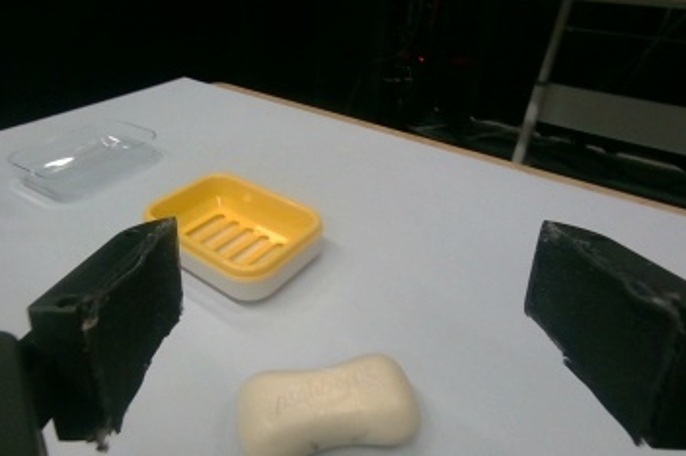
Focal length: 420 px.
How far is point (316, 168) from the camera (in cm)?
47.5
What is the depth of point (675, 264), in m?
0.34
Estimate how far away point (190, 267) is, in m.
0.32
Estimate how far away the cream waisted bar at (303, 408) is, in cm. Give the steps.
Actual size ≈ 9.0 cm
Edge pixels: (238, 415), (416, 397)
Apparent size = √((416 − 238)² + (415 − 397)²) = 179 px
Distance = focal length × actual size / apparent size = 420 × 9.0 / 179 = 21.1 cm
